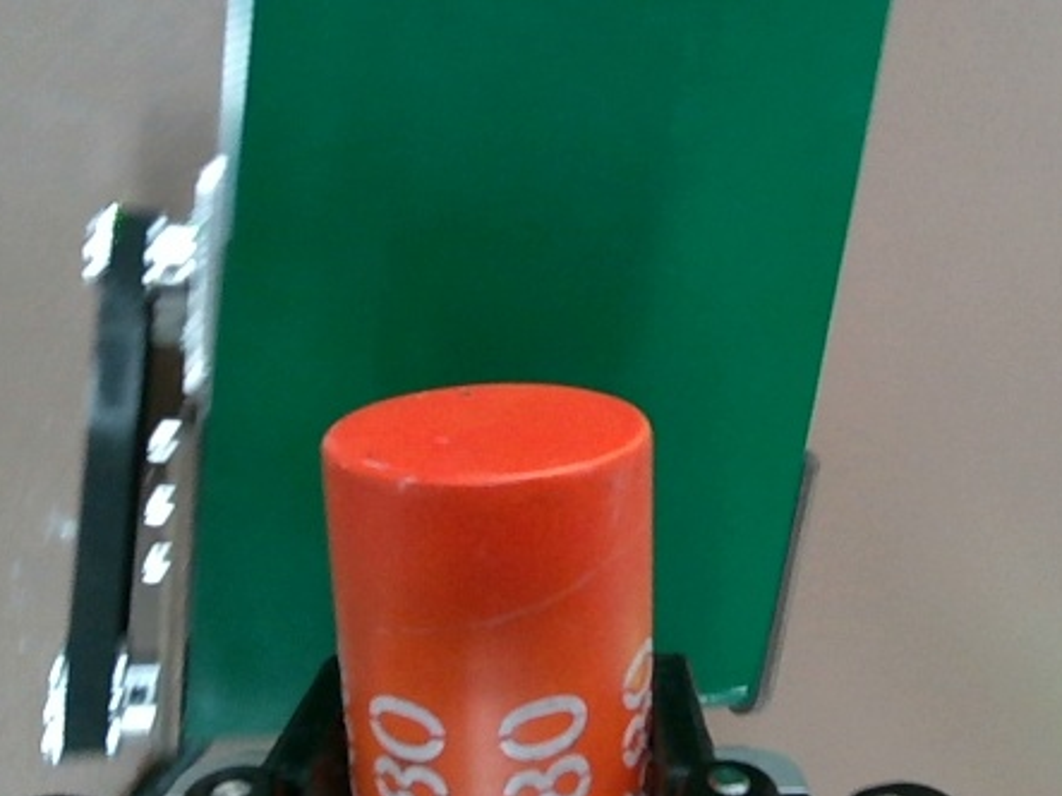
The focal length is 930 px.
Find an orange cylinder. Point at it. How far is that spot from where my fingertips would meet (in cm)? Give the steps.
Where the fingertips would meet: at (507, 704), depth ≈ 16.4 cm
Orange cylinder: at (492, 509), depth ≈ 11.2 cm
Ahead = object depth − fingertip depth = 11.2 − 16.4 = -5.2 cm
Right of the fingertips ≈ 0.1 cm
Down from the fingertips ≈ -4.3 cm
Total distance = √(ahead² + right² + down²) = √((-5.2)² + 0.1² + (-4.3)²) = 6.7 cm
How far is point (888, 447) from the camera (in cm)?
34.3
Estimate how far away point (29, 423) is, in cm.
24.9
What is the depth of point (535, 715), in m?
0.120
